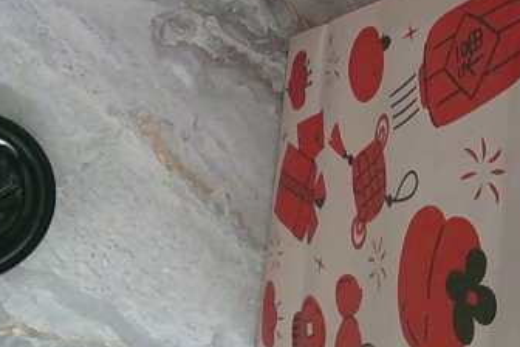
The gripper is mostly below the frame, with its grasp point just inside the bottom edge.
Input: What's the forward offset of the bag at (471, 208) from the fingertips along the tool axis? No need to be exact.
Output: roughly 104 millimetres
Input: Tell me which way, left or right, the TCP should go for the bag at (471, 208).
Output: right
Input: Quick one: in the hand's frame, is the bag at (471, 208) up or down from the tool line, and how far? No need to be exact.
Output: down 46 millimetres
